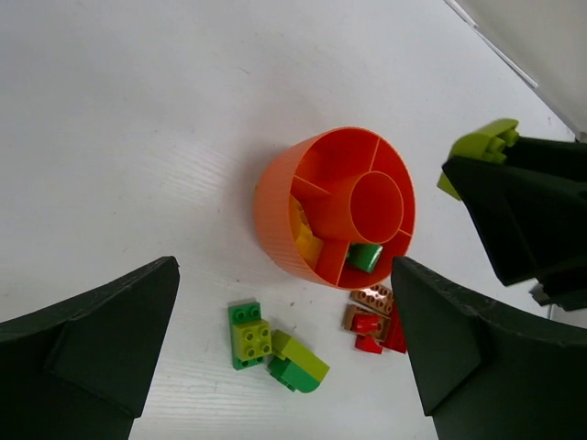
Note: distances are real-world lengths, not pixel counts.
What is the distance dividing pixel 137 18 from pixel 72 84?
8.5 cm

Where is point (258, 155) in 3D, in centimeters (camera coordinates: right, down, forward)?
(-4.0, -7.4, 37.8)

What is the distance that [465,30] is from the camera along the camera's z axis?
0.56 metres

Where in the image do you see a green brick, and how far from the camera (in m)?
[365,258], 0.358 m

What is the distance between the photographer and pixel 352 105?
0.44 metres

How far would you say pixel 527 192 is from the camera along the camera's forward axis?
17.9cm

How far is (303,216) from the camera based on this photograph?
33.8 centimetres

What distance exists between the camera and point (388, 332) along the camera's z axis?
17.91 inches

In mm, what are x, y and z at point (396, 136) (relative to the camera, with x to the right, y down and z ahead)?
(135, -120, 482)

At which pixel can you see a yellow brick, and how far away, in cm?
[307, 239], 33.3 cm

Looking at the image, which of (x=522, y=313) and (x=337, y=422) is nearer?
(x=522, y=313)

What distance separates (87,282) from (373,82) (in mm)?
395

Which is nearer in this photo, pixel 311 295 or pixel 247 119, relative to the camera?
pixel 247 119

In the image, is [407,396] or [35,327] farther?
[407,396]

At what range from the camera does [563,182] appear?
16.8cm

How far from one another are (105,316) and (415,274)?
96 mm

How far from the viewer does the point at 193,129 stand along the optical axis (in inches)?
13.54

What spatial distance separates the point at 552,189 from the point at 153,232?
0.976ft

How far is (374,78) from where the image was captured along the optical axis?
0.46 metres
